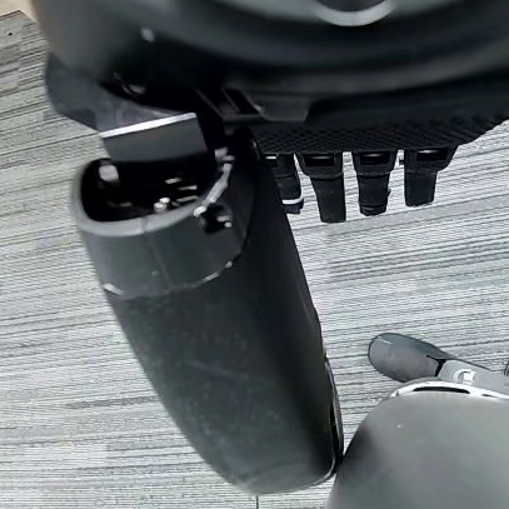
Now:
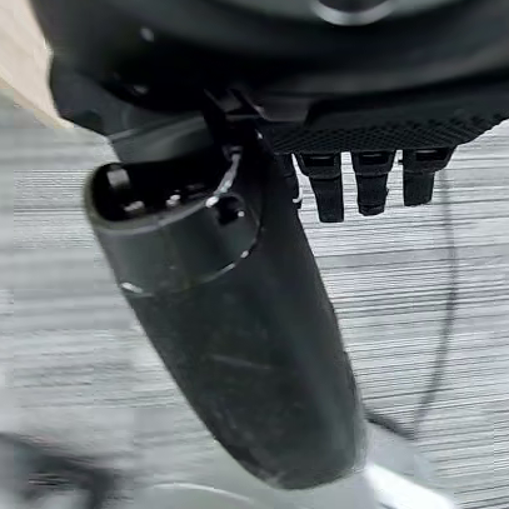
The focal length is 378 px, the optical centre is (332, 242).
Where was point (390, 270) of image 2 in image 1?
[471, 218]
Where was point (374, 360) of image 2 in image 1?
[458, 309]
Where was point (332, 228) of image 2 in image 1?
hidden
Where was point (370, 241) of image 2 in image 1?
[448, 191]
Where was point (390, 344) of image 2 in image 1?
[476, 291]
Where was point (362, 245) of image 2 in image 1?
[439, 196]
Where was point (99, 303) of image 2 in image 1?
hidden
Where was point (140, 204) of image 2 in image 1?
on the gripper
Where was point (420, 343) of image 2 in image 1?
out of view
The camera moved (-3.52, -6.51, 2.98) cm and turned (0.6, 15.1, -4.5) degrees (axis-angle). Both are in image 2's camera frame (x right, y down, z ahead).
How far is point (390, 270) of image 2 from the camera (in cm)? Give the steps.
In image 1: (471, 218)
Lens distortion: small
Corrected for the turn = (471, 218) rotated by (-0.6, -15.1, 4.5) degrees = (367, 230)
Parallax in y = 230 − 270 = -40 px
Pixels from centre = 230 − 242 = -12 px
Depth = (focal length × move down − pixels from centre × move ahead) ÷ parallax = (378 × (-6.51) − (-12) × 2.98) ÷ (-40) = (-2460.78 − (-35.76)) ÷ (-40) = -2425.02 ÷ (-40) = 60.6 cm
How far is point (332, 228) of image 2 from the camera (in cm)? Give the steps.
In image 1: hidden, so can't triangulate
Depth by eye ≈ 59.8 cm
